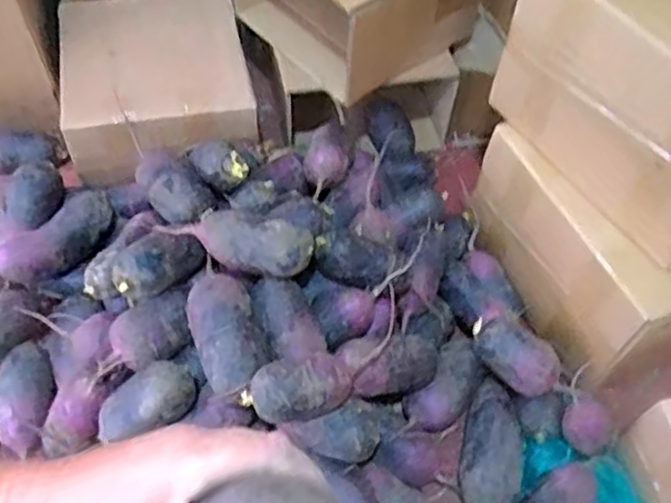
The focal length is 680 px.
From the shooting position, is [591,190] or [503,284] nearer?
[591,190]

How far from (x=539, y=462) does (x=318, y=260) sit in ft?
1.092

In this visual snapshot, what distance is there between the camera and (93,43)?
3.137ft

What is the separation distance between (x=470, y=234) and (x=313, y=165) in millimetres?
235

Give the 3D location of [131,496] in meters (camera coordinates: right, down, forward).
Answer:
(-0.084, 0.101, 0.283)

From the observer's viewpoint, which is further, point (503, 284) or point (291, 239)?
point (503, 284)

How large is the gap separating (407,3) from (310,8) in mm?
169

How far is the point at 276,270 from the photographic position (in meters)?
0.714

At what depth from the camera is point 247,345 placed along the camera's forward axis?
26.46 inches

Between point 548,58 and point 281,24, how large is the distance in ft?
1.302

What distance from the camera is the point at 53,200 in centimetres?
86.2

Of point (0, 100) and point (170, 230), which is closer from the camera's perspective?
point (170, 230)

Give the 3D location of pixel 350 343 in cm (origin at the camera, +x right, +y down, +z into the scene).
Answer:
(1.6, 9.7, 72.8)

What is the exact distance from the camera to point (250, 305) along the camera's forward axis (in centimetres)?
70.2

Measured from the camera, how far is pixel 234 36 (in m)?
0.926

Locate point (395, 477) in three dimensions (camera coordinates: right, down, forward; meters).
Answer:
(0.065, 0.245, 0.740)

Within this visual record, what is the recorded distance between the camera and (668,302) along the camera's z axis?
2.268ft

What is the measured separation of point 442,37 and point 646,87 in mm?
347

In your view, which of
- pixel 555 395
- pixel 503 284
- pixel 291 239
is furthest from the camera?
pixel 503 284

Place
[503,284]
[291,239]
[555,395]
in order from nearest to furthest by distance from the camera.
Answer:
[291,239] → [555,395] → [503,284]

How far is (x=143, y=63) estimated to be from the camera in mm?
920

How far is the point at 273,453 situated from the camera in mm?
295

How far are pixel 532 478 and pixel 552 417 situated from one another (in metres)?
0.077
